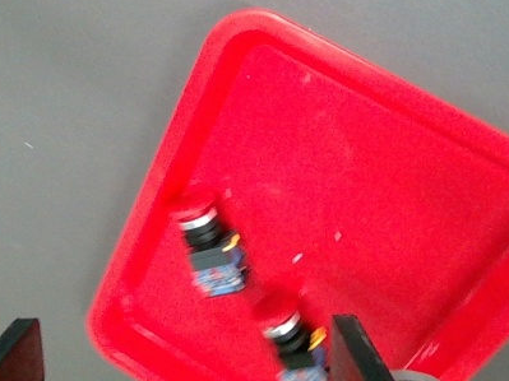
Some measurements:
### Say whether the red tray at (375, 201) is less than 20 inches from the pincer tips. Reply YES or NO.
YES

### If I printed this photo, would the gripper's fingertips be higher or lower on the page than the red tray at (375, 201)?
lower

